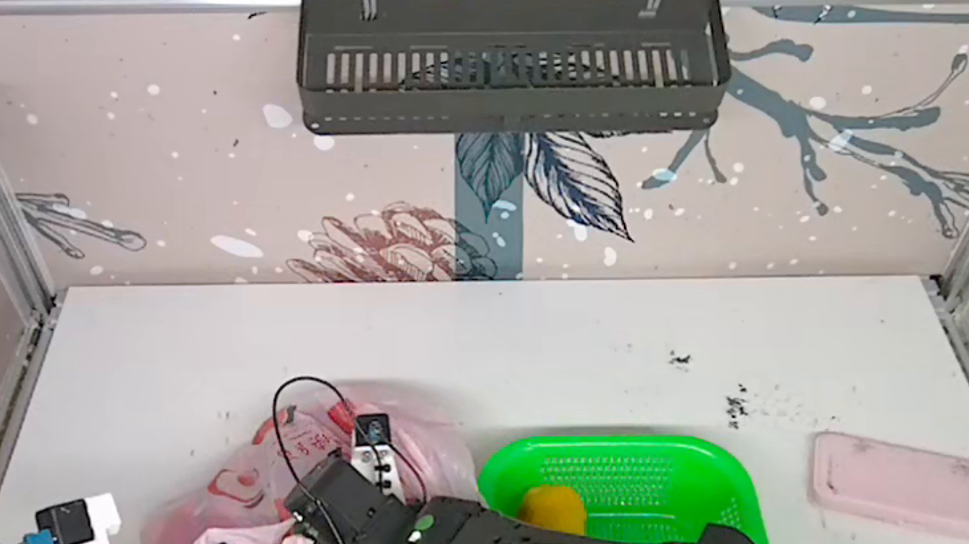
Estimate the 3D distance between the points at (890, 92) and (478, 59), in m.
0.467
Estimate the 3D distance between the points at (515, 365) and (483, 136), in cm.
27.6
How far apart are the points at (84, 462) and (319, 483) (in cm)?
47.1
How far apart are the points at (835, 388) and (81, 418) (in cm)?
89.3
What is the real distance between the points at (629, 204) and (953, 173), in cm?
38.9
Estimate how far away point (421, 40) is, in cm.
98.3
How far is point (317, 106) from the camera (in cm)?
92.8
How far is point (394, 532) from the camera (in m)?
0.760
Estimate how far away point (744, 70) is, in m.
1.074
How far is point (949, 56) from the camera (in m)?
1.058
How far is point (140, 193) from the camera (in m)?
1.176
